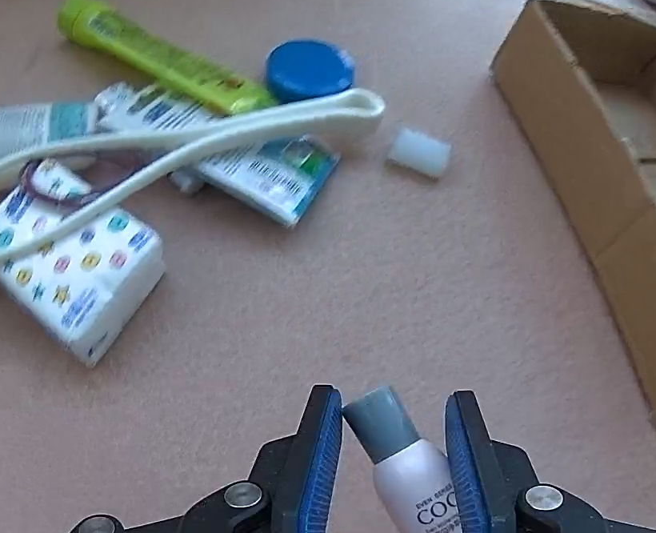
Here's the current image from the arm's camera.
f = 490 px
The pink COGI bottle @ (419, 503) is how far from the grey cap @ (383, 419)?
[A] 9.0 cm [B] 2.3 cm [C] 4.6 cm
[B] 2.3 cm
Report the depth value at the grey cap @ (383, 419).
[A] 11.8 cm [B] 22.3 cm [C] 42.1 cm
[A] 11.8 cm
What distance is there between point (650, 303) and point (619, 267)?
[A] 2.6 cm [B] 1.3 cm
[A] 2.6 cm
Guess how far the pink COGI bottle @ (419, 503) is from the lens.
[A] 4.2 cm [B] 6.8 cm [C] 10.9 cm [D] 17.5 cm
[C] 10.9 cm
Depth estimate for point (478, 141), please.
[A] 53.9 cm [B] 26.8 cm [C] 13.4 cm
[B] 26.8 cm
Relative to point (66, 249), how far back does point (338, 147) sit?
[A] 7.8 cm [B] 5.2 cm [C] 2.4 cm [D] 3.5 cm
[A] 7.8 cm
